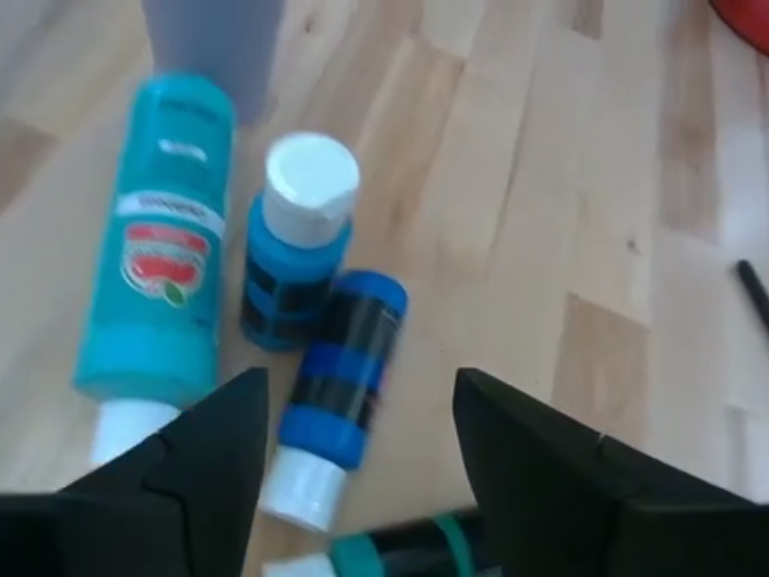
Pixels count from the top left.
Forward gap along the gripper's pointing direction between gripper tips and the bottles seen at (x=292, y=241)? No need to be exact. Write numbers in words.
six centimetres
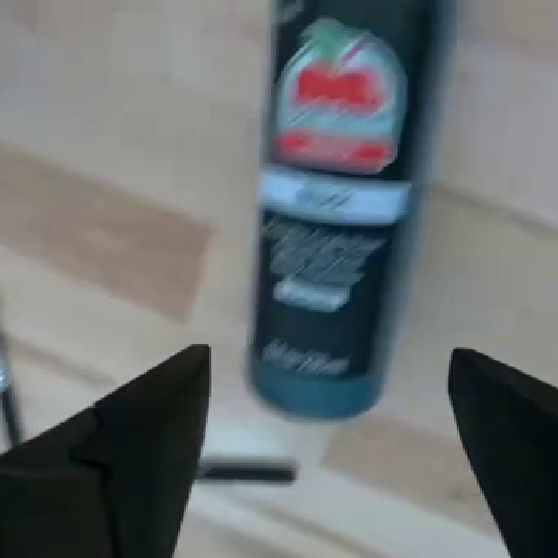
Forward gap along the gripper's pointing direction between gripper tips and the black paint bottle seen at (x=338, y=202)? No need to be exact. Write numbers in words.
three centimetres
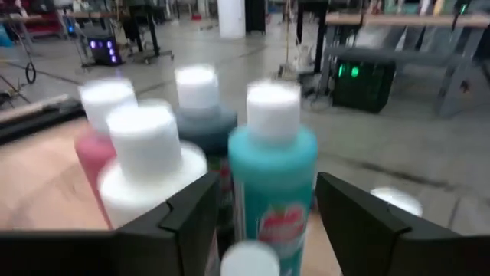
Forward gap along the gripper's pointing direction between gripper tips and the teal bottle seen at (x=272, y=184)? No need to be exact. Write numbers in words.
one centimetre
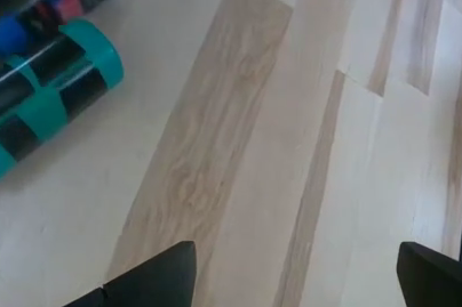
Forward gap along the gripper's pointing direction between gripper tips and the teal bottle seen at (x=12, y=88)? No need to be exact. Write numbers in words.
five centimetres
